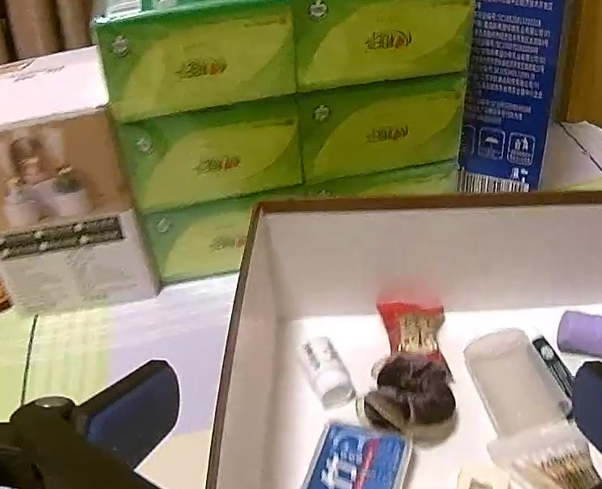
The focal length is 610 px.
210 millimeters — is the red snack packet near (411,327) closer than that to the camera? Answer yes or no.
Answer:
No.
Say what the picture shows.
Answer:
The picture shows a gripper over an open box of small household items, with green packages and other boxes behind it.
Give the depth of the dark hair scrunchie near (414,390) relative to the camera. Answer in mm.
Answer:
Roughly 377 millimeters.
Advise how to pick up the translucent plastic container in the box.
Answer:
Grip it gently by its sides, since the thin plastic could bend or crack if squeezed hard.
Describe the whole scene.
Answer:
A white-walled open box with a brown rim holds small items, including a white bottle, a red packet, a dark soft bundle, a translucent container and a blue packet. Behind it are stacked green packages, a tall blue box with white print, and a brown and white box on the left. Dark gripper fingers show at the lower left and right edges.
